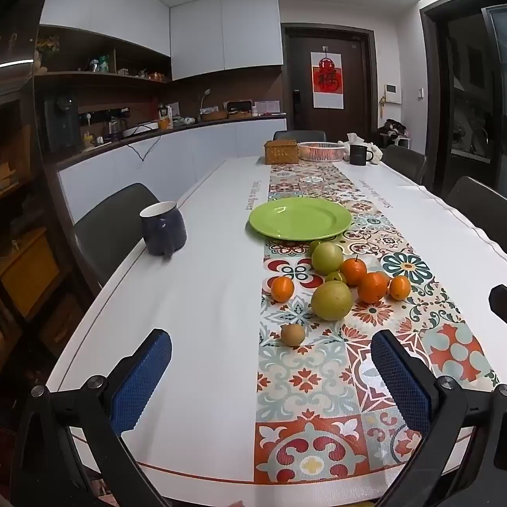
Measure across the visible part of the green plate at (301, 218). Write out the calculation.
Real size: about 21.6 cm
Opposite edges: (248, 219), (352, 219)
Size in pixels = 352 - 248 = 104 px
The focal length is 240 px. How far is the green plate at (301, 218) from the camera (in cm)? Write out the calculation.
Distance from the camera = focal length * real size / size in pixels = 240 * 21.6 / 104 = 49.8 cm
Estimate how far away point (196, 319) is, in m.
0.301
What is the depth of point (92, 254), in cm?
39.3
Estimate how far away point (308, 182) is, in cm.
78.0
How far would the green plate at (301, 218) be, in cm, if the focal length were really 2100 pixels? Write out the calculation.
Distance from the camera = focal length * real size / size in pixels = 2100 * 21.6 / 104 = 436.2 cm
